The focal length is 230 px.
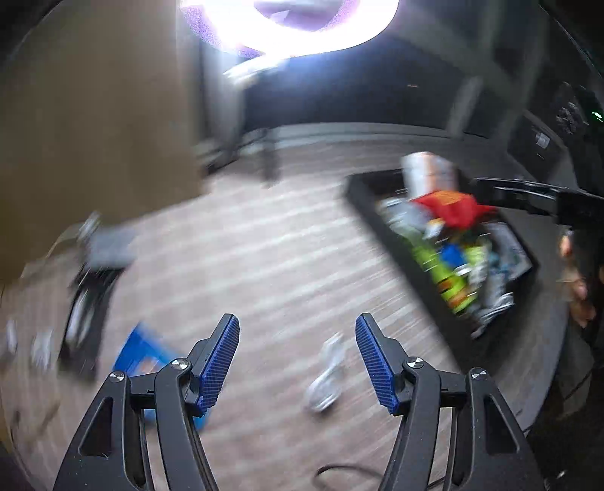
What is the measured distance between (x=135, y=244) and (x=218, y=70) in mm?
300

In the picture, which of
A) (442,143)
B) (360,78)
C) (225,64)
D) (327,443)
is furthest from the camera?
(442,143)

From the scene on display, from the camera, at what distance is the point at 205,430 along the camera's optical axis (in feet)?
0.503

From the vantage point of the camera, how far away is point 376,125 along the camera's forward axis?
555 millimetres

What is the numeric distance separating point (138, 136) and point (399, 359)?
344 mm

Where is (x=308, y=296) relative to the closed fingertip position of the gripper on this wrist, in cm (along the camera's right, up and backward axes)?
(1.1, -1.1, -11.9)

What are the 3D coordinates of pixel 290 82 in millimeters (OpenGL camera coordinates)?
(-16, 362, -390)

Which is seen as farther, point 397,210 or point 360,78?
point 360,78

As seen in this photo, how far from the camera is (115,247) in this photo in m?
0.234

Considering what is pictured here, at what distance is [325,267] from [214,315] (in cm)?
13.8

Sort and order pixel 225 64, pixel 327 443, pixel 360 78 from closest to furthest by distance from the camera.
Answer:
1. pixel 327 443
2. pixel 225 64
3. pixel 360 78

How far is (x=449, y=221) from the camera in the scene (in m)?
0.265

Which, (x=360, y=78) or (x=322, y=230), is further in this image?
(x=360, y=78)

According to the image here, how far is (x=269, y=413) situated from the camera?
0.567 feet

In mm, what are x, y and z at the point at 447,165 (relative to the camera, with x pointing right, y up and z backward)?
(266, 159, -328)

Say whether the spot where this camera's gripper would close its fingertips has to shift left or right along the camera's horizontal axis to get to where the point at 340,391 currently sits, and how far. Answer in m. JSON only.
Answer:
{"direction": "right", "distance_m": 0.041}

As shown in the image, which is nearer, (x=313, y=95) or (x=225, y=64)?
(x=225, y=64)

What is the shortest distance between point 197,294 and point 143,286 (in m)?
0.074

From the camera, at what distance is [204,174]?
357mm

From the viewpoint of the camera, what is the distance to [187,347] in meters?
0.199

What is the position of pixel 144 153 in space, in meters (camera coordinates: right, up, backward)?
(-0.205, 0.135, -0.238)

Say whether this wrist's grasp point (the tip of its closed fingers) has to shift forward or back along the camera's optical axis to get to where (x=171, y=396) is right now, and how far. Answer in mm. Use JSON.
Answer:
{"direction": "back", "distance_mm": 75}

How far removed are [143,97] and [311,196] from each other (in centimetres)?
28.6

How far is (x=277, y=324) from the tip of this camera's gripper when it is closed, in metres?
0.104

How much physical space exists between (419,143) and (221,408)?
2.482 feet

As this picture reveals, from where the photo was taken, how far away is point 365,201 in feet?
0.984

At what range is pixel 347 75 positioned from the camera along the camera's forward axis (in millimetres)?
414
